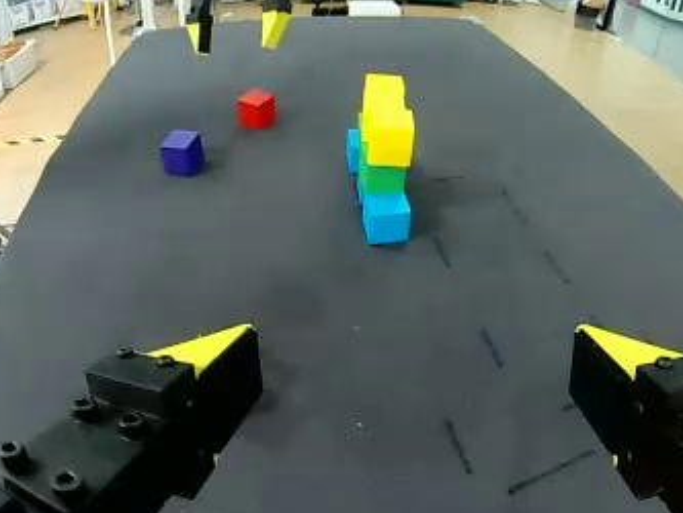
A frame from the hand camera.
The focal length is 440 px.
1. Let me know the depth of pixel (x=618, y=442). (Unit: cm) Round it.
I'd say 7 cm.
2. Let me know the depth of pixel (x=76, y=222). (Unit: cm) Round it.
I'd say 34 cm.
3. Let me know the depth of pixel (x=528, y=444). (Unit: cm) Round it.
I'd say 21 cm.
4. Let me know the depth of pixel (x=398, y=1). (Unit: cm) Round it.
I'd say 336 cm.
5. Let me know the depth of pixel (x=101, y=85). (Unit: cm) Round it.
I'd say 54 cm.
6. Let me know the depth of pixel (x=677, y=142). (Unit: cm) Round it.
I'd say 186 cm.
